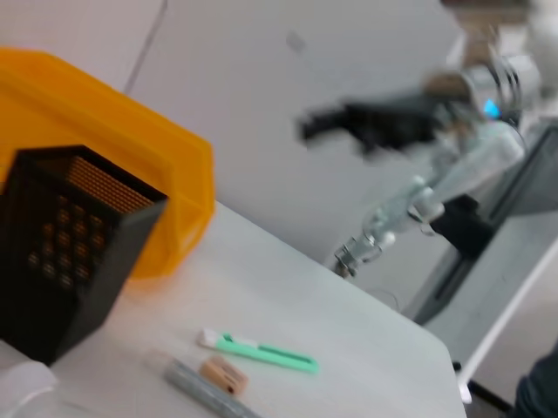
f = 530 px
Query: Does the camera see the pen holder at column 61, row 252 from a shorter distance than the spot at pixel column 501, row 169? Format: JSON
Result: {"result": true}
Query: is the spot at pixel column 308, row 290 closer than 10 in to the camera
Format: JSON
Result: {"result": false}
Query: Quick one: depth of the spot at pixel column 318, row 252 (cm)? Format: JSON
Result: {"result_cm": 84.7}
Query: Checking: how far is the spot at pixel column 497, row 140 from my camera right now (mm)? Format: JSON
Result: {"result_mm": 1769}
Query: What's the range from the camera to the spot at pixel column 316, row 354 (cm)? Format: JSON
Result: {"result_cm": 52.1}
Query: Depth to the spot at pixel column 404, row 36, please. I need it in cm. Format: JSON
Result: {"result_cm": 75.2}
